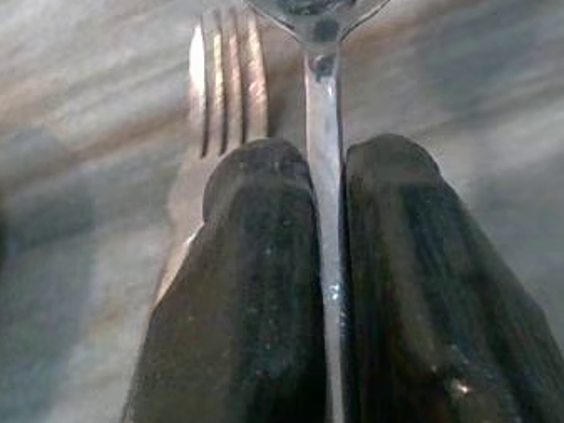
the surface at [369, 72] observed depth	13.6 centimeters
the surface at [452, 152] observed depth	11.7 centimeters
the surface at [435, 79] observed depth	12.8 centimeters
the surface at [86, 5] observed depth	22.2 centimeters
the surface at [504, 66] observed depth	12.2 centimeters
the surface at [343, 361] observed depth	7.6 centimeters
